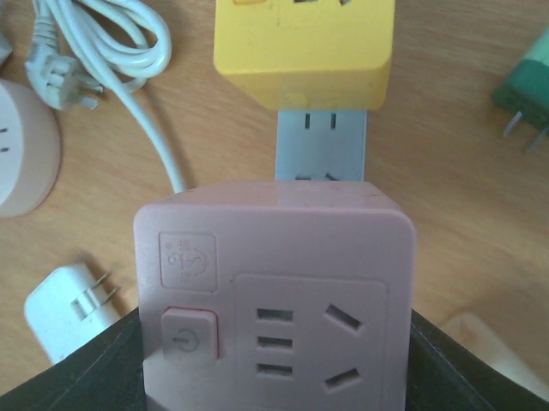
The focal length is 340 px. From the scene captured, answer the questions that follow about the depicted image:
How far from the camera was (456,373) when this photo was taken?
0.061 meters

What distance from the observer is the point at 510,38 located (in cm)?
16.6

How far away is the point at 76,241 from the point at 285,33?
0.696 ft

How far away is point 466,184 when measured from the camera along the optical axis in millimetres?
173

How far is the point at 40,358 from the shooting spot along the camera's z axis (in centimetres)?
25.2

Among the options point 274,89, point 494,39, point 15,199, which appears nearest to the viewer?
point 274,89

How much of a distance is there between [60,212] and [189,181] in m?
0.108

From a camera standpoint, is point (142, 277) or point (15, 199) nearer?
point (142, 277)

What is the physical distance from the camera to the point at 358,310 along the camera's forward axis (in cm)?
6.8

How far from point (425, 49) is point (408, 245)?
0.153m

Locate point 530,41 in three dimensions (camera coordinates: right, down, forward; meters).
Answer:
(0.127, -0.080, 0.164)

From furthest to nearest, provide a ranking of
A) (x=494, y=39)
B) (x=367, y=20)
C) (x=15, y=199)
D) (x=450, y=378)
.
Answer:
(x=15, y=199) > (x=494, y=39) > (x=367, y=20) > (x=450, y=378)

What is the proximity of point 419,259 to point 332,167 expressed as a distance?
7.1 cm

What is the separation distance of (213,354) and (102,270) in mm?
193

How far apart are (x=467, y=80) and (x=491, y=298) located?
11.3 cm

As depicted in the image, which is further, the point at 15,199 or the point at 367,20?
the point at 15,199

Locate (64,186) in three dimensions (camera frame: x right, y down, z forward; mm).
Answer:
(-150, -12, 242)

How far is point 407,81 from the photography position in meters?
0.180

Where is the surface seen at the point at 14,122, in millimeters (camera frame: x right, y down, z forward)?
(-167, -53, 216)

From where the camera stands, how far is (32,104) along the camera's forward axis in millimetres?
227

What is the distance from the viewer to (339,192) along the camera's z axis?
0.090m

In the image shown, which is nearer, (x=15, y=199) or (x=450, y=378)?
(x=450, y=378)

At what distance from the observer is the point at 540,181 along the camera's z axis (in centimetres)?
16.4
